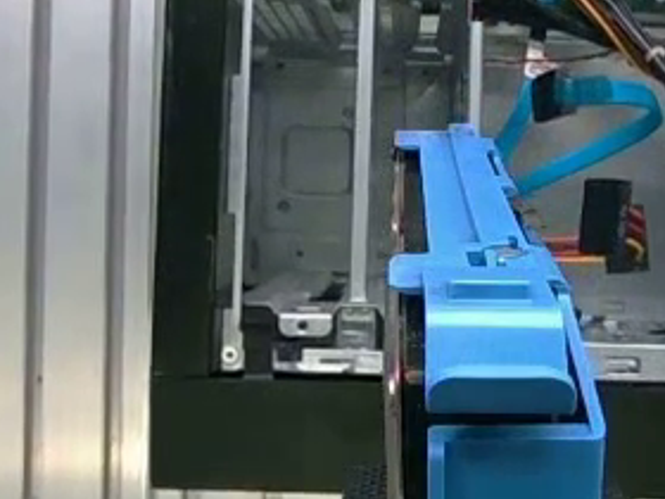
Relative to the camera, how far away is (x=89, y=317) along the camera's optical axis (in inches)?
19.16

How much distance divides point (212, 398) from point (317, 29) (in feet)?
0.60

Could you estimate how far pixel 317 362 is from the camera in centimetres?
30.8

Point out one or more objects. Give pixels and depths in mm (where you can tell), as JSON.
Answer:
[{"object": "disk", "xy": [490, 374], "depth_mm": 103}, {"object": "grey drive cage", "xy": [347, 160]}]

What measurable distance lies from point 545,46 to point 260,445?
0.699 ft

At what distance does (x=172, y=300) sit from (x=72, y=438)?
21.6 cm

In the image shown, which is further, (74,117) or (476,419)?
(74,117)

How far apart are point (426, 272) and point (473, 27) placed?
214 millimetres

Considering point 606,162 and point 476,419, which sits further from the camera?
point 606,162

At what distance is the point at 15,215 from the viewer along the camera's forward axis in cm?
48.7

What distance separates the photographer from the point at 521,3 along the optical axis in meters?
0.39

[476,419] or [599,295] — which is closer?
[476,419]

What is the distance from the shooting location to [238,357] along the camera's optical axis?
1.024ft

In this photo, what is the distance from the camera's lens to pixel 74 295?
48.7 cm

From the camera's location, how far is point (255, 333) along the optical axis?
1.012 ft

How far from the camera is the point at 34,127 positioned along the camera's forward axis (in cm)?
48.4

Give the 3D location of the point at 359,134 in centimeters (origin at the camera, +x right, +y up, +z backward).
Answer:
(0.9, 3.9, -31.8)

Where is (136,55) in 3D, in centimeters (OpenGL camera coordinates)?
(-9.9, 9.8, -47.8)
